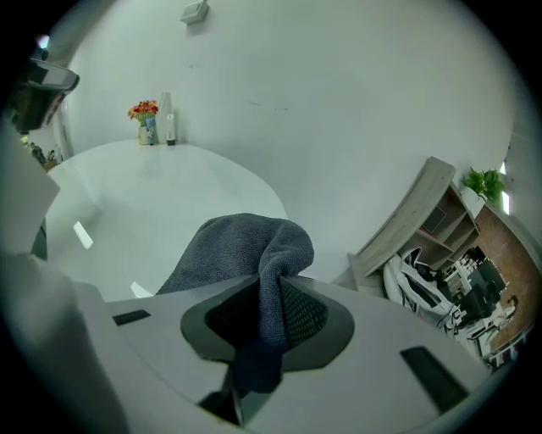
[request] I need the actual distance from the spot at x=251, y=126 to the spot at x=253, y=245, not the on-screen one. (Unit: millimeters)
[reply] roughly 426 millimeters
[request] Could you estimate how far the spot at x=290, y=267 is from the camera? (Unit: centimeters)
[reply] Estimated at 11.1 centimeters.
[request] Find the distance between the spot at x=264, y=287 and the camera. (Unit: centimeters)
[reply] Close to 9.9 centimeters.
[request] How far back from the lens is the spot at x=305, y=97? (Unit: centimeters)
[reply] I'd estimate 30.6 centimeters.
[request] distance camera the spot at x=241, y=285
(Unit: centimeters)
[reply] 8.9 centimeters.
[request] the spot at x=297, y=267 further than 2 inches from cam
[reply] Yep
